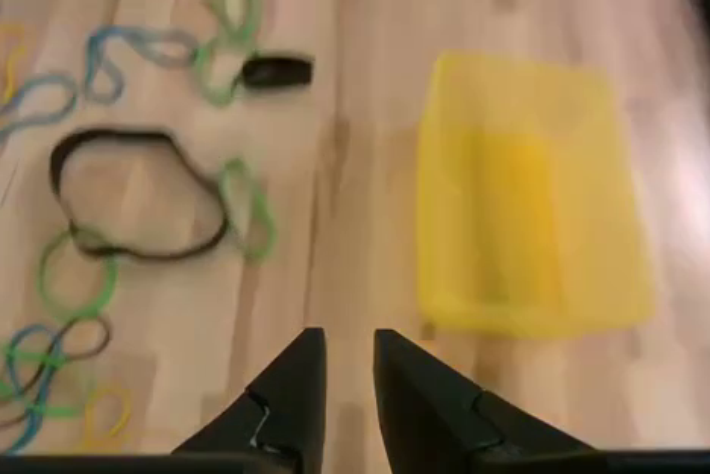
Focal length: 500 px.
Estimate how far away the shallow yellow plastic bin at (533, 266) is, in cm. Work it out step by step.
True size ≈ 18.8 cm
Opposite edges: (534, 63), (534, 336)
Size in pixels = 336 - 63 = 273 px
Depth = focal length · true size / size in pixels = 500 · 18.8 / 273 = 34.4 cm
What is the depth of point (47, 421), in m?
0.283
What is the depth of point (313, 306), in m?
0.326
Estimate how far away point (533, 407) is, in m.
0.315
